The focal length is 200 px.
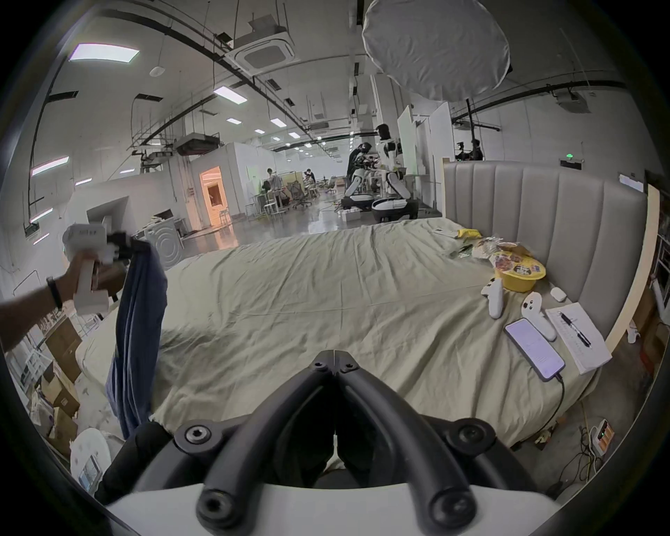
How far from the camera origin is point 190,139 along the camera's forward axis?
4.360 meters

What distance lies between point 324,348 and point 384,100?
6660mm

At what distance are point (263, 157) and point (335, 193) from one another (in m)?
3.369

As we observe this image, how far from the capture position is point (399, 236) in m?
0.919

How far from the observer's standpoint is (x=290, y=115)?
5.790 m

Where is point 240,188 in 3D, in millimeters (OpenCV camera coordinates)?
(-3447, -2907, 6309)

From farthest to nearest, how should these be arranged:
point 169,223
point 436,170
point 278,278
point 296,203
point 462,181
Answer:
point 296,203
point 436,170
point 169,223
point 462,181
point 278,278

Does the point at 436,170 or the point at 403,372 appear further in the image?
the point at 436,170

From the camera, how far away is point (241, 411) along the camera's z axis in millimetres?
256

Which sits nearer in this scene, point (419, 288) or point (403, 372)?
point (403, 372)

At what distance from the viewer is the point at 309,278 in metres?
0.663

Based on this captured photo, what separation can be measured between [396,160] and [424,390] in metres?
2.949

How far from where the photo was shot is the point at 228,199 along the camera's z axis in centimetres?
642.9

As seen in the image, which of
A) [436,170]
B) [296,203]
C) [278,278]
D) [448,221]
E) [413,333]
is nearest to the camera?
[413,333]

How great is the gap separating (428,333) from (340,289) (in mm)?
286

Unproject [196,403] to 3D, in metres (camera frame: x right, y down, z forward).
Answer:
(-0.266, 0.259, 0.258)

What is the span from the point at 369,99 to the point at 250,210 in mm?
5935

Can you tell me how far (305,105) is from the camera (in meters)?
6.020

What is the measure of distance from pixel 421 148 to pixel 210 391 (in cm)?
446.7

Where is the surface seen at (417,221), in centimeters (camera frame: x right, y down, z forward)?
(49.8, -28.4, 111.5)

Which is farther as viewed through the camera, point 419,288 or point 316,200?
point 316,200

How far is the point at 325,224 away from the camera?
375.6cm

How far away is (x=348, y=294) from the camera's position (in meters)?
0.546
